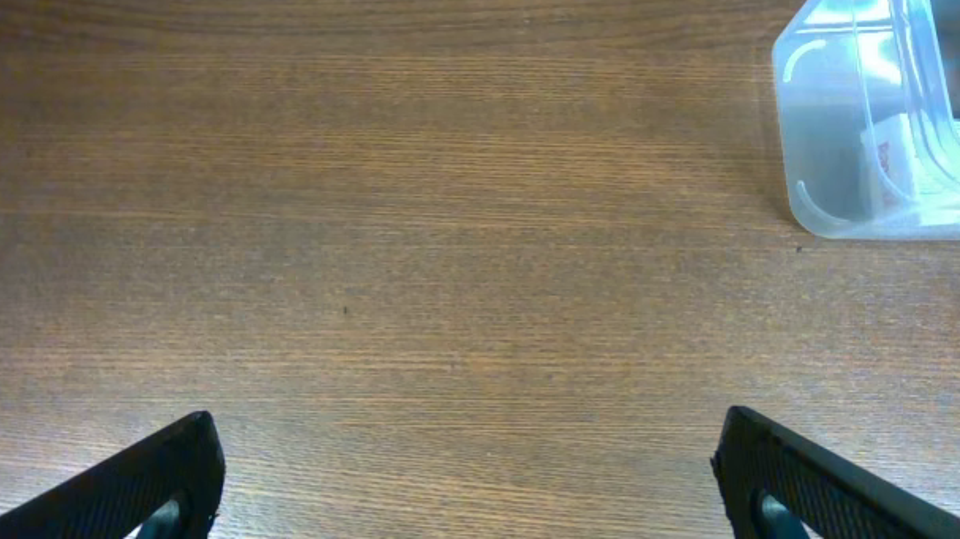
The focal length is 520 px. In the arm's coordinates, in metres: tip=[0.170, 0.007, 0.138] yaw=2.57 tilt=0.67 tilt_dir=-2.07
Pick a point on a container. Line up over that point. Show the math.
Container: at (875, 56)
Where the gripper would land: (490, 394)
Gap right in the image ≈ 0.137 m
Gap up in the image ≈ 0.119 m
Image right, in the arm's axes = (cos(yaw), sin(yaw)) = (cos(2.57), sin(2.57)) = (-0.841, 0.541)
Image up, in the arm's axes = (-sin(yaw), cos(yaw)) = (-0.541, -0.841)
Move = gap right × image right + gap up × image up = 0.137 × (-0.841, 0.541) + 0.119 × (-0.541, -0.841) = (-0.180, -0.026) m
New position = tip + move = (0.170, 0.007) + (-0.180, -0.026) = (-0.010, -0.019) m
Length of the move = √((-0.180)² + (-0.026)²) = 0.182 m
Already lined up (within 0.02 m)? 0.182 ≥ 0.02, so no
